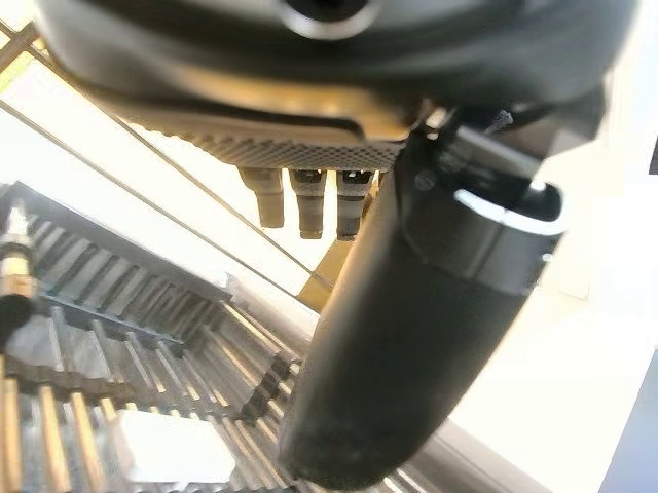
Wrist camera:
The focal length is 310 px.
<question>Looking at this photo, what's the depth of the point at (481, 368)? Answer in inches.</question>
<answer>2.4</answer>
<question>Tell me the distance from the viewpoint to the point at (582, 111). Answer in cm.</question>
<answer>4.6</answer>
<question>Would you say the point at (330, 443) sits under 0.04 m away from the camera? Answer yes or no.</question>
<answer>no</answer>
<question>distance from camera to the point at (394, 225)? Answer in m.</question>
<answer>0.056</answer>
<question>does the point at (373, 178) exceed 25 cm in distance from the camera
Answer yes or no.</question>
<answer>no</answer>
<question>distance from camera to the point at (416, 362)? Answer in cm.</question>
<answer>6.0</answer>
